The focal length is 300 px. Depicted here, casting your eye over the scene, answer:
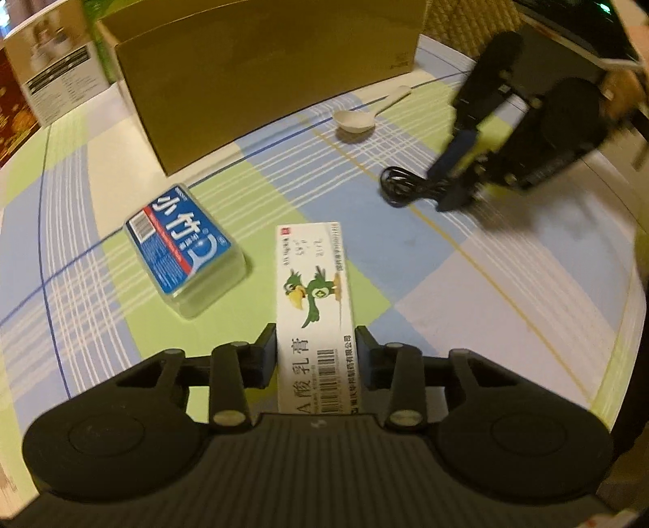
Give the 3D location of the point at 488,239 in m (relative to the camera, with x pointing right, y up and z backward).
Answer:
(0.129, 0.014, -0.201)

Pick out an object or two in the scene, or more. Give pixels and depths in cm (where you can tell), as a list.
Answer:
- white spoon (357, 119): 26.0 cm
- cable (399, 187)
- blue label (182, 243): 15.8 cm
- long white ointment box (314, 275): 15.4 cm
- large open cardboard box (263, 81): 21.1 cm
- checked tablecloth (506, 260): 19.1 cm

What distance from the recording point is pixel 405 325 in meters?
0.168

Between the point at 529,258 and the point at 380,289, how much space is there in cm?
12.9

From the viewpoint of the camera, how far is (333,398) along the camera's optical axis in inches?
4.90

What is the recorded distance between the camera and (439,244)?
0.646ft

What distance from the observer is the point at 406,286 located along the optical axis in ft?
0.592

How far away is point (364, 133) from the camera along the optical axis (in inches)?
10.02

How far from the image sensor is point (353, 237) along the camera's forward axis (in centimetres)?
19.8

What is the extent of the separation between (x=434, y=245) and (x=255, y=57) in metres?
0.190

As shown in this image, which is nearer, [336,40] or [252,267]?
[252,267]

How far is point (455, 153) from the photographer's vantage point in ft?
0.678

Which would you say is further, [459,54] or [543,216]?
[459,54]

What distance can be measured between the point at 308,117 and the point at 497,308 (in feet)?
0.741

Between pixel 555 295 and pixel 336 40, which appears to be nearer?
pixel 555 295

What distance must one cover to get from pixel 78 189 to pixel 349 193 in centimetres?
25.2

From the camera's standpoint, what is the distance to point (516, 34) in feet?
0.441

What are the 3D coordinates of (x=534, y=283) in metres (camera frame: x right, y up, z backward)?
(0.162, -0.020, -0.182)
